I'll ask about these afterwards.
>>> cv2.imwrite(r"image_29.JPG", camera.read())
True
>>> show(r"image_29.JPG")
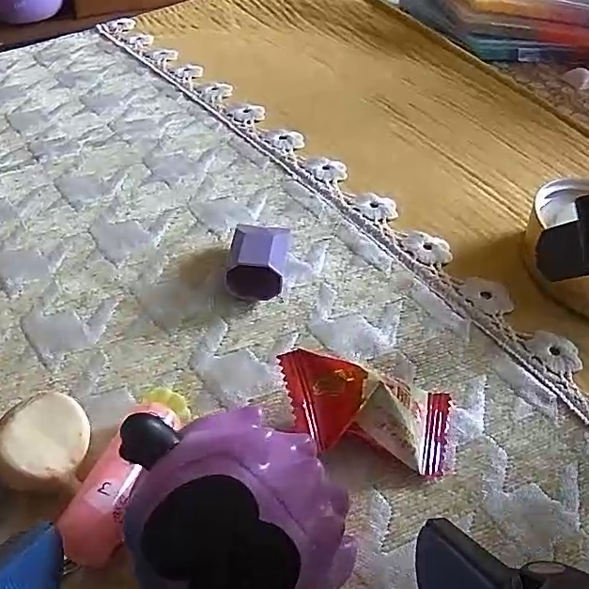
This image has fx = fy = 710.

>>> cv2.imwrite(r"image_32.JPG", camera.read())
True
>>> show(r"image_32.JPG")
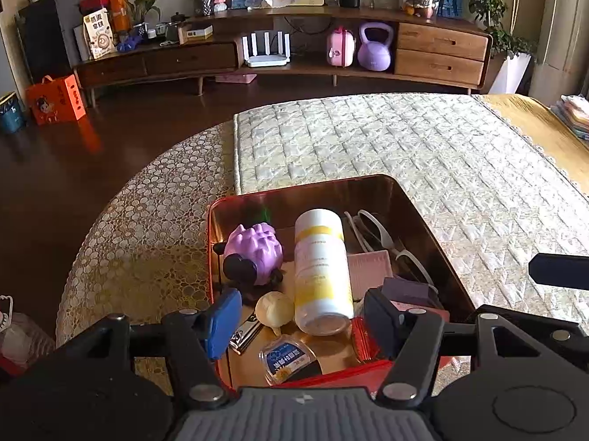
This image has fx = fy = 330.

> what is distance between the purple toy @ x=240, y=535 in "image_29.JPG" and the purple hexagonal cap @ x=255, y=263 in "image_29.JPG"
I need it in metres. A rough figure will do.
0.13 m
